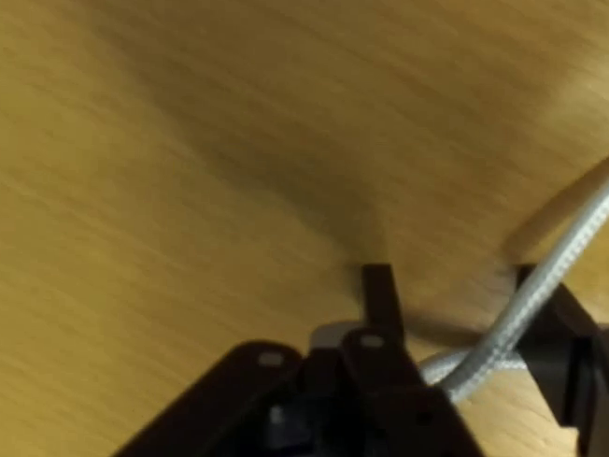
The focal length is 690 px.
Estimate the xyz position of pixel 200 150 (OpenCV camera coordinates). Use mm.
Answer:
(-26, -20, 176)

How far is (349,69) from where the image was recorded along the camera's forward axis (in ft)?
0.530

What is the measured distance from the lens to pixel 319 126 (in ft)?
0.550

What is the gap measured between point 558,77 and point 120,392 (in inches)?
5.82

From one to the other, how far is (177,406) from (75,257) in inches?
3.87

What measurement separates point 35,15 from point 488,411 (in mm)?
155

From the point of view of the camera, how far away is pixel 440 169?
0.540 feet

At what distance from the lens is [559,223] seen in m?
0.162

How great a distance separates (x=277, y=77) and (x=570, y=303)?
0.085 m

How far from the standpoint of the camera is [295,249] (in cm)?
17.9

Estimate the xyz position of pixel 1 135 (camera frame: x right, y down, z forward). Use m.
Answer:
(-0.081, -0.025, 0.186)

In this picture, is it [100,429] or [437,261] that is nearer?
[437,261]

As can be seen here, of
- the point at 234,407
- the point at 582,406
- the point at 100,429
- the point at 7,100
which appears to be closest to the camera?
the point at 234,407

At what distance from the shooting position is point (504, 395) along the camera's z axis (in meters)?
0.179

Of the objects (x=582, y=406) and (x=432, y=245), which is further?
(x=432, y=245)

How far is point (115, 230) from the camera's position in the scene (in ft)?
0.617

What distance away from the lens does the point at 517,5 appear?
0.490 ft

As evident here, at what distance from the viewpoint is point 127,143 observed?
0.589 ft

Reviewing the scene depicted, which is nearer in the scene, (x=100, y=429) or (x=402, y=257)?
(x=402, y=257)

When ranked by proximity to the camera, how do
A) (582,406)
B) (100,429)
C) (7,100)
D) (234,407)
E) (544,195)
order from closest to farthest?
(234,407) → (582,406) → (544,195) → (7,100) → (100,429)

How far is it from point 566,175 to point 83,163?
12.3 centimetres

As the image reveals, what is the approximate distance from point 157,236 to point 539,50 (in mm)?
107

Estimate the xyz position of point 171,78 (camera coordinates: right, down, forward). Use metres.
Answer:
(-0.033, -0.037, 0.172)
